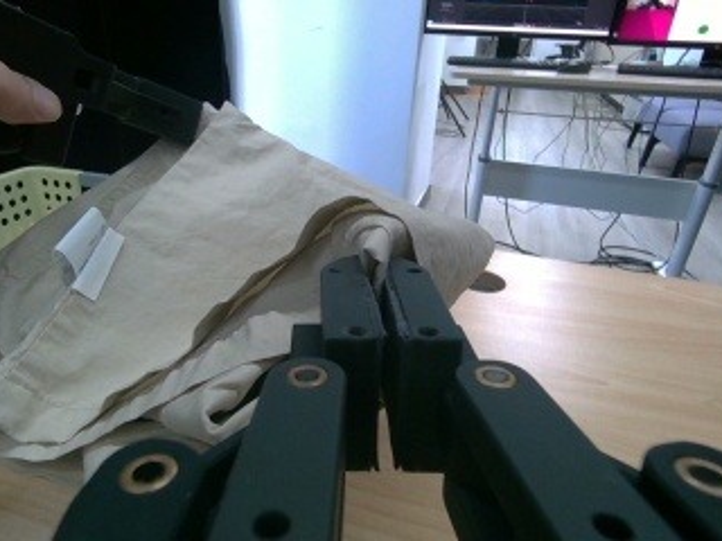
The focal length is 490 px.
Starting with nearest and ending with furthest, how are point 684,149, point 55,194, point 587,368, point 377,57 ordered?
point 587,368 < point 55,194 < point 377,57 < point 684,149

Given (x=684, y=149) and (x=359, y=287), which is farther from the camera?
(x=684, y=149)

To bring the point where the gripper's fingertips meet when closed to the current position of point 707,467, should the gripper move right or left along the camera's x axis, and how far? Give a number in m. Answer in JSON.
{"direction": "right", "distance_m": 0.037}

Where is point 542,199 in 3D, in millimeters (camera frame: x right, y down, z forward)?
(699, -276, 1947)

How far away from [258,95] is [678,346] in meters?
1.79

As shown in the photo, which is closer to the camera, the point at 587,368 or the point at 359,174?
the point at 587,368

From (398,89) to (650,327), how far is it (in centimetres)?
151.1

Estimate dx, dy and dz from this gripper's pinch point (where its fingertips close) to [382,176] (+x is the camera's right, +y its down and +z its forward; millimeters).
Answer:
(79, -373, 1821)

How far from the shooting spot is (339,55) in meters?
1.77

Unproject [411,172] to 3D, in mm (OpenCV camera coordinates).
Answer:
(207, -408, 2057)

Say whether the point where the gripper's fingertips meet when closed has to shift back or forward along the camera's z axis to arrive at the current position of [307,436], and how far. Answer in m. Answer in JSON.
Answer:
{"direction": "back", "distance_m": 0.055}

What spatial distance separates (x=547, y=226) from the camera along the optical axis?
8.050ft

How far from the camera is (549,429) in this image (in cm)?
6.1

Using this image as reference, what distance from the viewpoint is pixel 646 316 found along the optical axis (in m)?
0.47

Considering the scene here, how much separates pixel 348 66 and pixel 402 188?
1.627 ft

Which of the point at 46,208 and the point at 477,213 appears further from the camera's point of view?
the point at 477,213

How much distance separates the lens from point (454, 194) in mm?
2814

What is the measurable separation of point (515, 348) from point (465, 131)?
4045 mm

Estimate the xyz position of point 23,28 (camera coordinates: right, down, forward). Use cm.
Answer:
(-12.4, -8.9, 17.1)

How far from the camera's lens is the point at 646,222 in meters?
2.56

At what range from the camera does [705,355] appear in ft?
1.37

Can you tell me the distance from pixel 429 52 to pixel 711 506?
2097mm

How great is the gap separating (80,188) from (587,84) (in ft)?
4.79

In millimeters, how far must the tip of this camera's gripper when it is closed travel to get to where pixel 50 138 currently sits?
171

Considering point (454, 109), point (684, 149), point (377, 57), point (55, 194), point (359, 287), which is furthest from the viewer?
point (454, 109)

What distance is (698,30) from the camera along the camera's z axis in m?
1.64

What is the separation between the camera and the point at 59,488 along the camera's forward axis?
0.843ft
